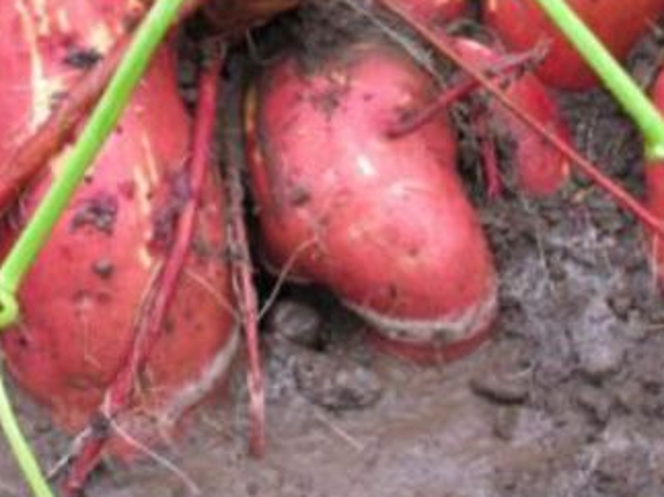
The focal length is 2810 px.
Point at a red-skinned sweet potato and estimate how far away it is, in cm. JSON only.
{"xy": [40, 66], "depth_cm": 100.7}
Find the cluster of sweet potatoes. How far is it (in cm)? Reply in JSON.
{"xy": [327, 122], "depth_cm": 104.0}
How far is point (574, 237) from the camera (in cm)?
105.5
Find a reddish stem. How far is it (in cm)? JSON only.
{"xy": [159, 284], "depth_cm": 98.7}
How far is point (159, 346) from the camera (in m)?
0.99
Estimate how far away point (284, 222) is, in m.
1.03
